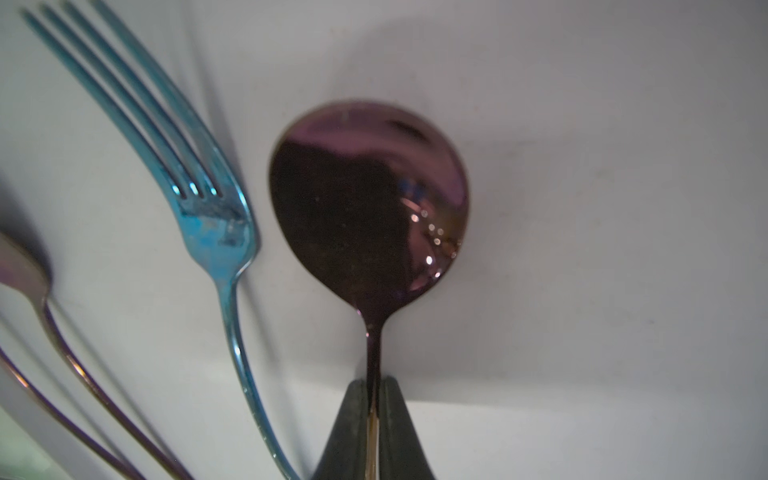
To drag the blue fork near (216, 232) toward the centre of the photo, which way should it be pulled, right or left?
right

Approaching the dark purple spoon near (365, 199) to sweep it over to the blue fork near (216, 232): come at it from the right or left, in camera terms?
right

